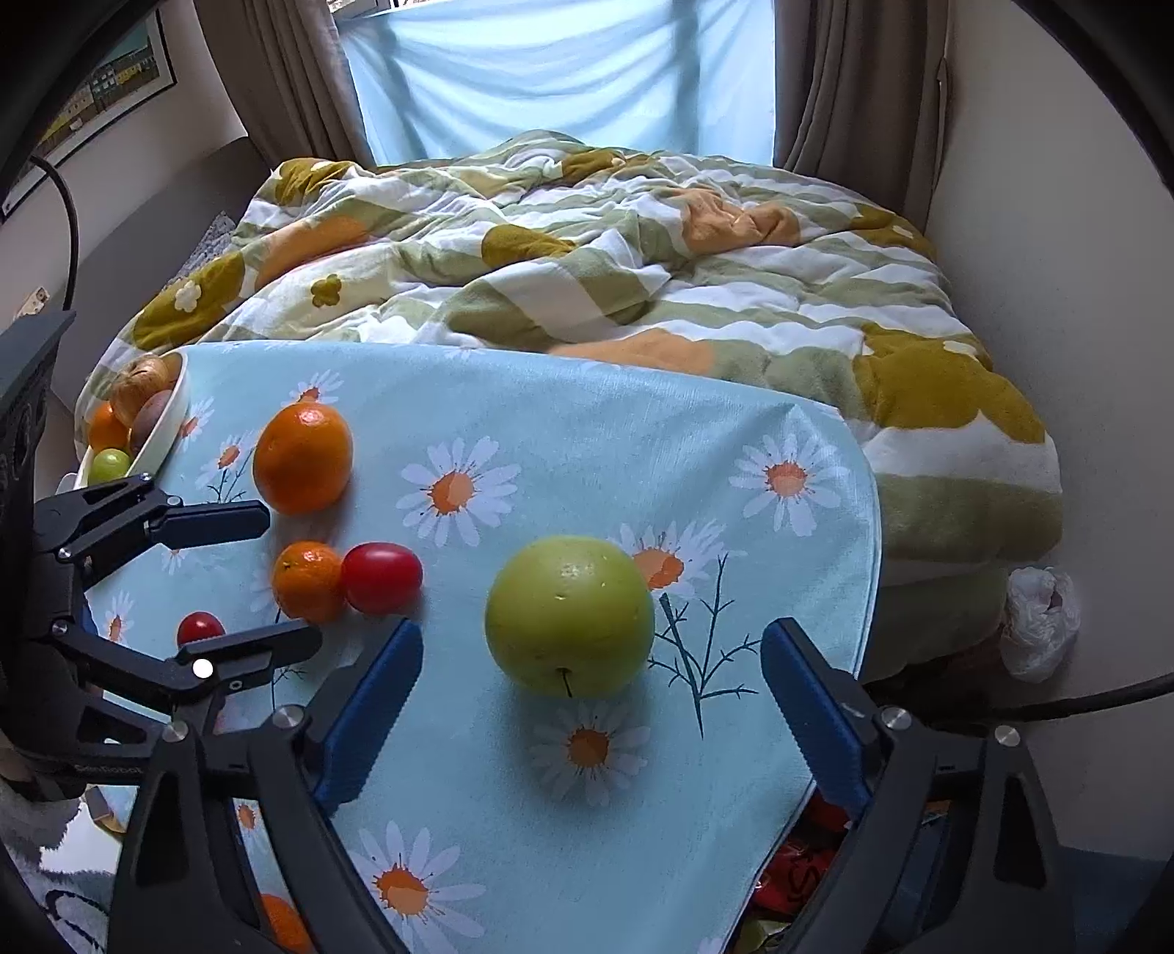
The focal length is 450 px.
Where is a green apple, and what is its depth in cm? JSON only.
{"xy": [569, 615], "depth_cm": 12.1}
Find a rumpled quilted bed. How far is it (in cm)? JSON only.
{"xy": [624, 249], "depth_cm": 52.8}
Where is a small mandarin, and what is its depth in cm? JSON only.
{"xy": [308, 581], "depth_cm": 15.6}
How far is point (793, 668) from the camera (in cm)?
9.1
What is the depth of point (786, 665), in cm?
9.5
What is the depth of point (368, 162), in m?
1.048
